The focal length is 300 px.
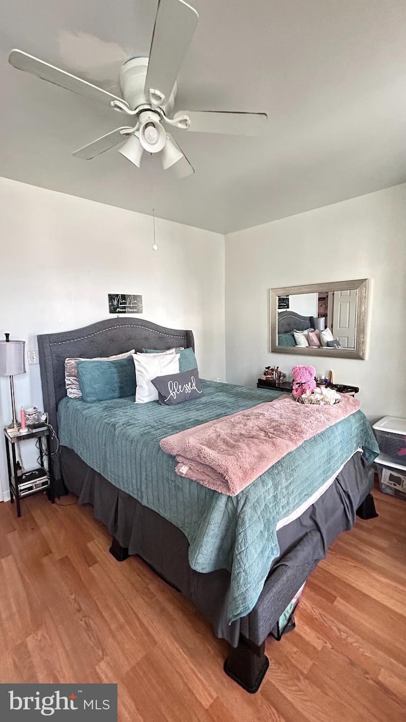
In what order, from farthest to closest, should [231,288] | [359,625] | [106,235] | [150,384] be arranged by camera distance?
[231,288], [106,235], [150,384], [359,625]

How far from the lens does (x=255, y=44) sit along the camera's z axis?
1.29 meters

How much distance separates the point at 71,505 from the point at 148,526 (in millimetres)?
1166

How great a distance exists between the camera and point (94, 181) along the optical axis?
2.49 m

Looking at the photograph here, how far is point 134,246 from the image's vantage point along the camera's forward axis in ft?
10.6

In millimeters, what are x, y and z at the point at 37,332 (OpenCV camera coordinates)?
(-1434, -251, 2646)

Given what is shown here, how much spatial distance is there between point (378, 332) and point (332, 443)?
164 centimetres

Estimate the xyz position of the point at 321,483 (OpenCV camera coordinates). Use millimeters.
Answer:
(640, 664, 1649)

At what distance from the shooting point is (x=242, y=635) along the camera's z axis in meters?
1.19

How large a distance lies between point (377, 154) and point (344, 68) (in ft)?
3.16

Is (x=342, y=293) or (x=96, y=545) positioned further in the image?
(x=342, y=293)

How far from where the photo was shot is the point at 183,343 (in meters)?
3.68

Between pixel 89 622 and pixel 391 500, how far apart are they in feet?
7.59

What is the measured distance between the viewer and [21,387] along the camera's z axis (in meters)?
2.58

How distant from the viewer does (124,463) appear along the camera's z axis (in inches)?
69.4

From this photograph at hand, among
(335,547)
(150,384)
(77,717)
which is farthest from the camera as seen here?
(150,384)

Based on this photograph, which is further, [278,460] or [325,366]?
[325,366]

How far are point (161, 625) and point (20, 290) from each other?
8.23 ft

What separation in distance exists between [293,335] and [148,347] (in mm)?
1653

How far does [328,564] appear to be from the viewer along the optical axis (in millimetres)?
1820

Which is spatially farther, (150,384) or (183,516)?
(150,384)

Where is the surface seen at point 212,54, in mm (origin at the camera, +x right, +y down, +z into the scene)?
(43, -1329, 1321)

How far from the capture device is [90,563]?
1836 millimetres
